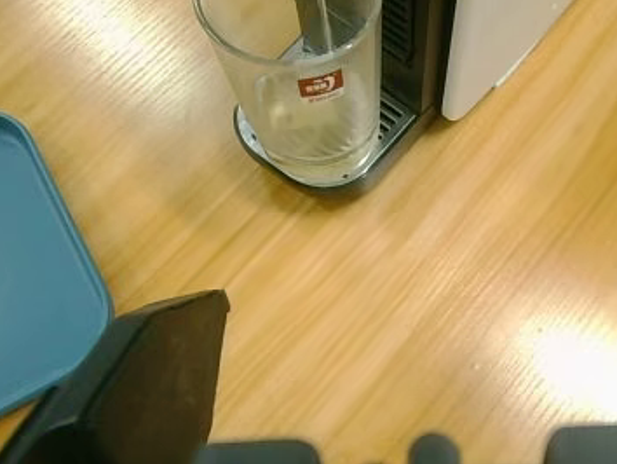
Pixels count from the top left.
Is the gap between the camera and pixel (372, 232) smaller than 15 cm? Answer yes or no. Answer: no
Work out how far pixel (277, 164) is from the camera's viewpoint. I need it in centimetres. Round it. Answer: Pixel (277, 164) sits about 29 cm away.
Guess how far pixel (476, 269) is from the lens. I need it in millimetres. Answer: Maybe 279 mm.
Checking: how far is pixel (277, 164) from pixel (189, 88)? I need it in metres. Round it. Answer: My estimate is 0.10 m.
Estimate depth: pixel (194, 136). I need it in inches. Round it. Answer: It's about 13 in away.
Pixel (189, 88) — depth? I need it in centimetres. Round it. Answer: 35 cm or so.
